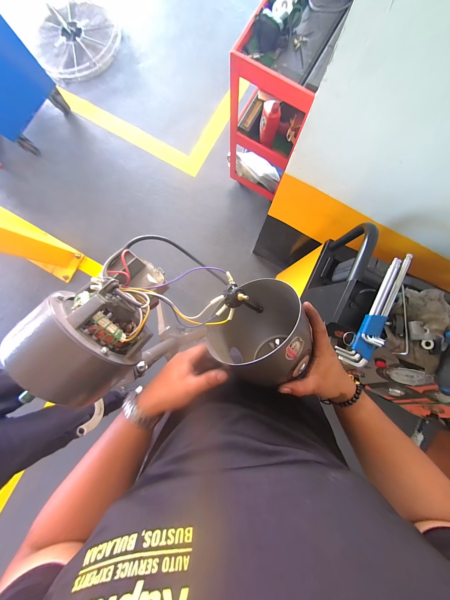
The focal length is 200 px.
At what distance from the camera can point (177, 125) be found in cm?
146.3

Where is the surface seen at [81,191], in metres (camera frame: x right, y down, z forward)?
(-0.997, -0.754, 1.418)

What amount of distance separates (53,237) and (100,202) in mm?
413

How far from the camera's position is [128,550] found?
164 mm

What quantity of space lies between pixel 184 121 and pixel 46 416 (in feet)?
6.264

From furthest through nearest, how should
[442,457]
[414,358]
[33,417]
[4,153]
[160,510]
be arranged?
[4,153]
[442,457]
[33,417]
[414,358]
[160,510]

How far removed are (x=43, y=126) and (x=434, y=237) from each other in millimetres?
2168

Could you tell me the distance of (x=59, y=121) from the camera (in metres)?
1.369

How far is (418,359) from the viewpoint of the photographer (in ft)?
1.188

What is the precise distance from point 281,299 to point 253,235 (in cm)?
103.8

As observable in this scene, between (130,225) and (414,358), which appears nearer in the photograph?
(414,358)

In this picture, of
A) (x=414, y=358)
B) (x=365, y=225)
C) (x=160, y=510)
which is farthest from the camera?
(x=365, y=225)

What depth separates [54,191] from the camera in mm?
1394

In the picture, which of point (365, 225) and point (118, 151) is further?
point (118, 151)

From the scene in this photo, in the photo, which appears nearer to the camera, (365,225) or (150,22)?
(365,225)

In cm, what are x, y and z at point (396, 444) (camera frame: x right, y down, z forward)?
(24.2, 20.4, 28.9)

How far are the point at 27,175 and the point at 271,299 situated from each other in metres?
1.942

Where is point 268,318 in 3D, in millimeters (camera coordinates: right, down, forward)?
(84, 35, 392)

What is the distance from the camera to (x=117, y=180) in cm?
140.3

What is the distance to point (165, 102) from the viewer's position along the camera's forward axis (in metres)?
1.432

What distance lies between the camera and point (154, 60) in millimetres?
1419

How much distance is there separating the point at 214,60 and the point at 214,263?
1.473 meters

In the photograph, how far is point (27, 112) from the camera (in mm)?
1284
